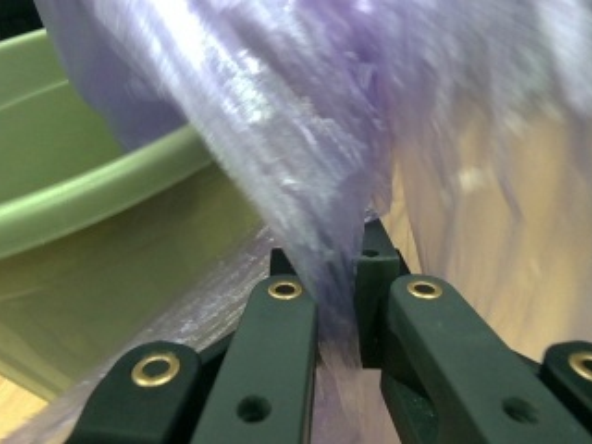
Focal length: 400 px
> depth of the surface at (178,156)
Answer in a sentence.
The depth of the surface at (178,156) is 0.092 m.
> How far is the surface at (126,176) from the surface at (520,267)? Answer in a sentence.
distance from the surface at (126,176) to the surface at (520,267) is roughly 0.295 m
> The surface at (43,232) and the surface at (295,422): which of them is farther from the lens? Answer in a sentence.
Of the surface at (43,232) and the surface at (295,422), the one with the larger depth is the surface at (43,232).
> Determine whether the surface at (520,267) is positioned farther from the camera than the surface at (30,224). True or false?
true
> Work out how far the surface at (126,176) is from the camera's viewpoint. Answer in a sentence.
The camera is separated from the surface at (126,176) by 0.087 m.
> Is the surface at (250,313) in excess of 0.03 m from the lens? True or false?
true
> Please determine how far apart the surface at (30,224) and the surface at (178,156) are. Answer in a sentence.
The surface at (30,224) and the surface at (178,156) are 0.033 m apart.
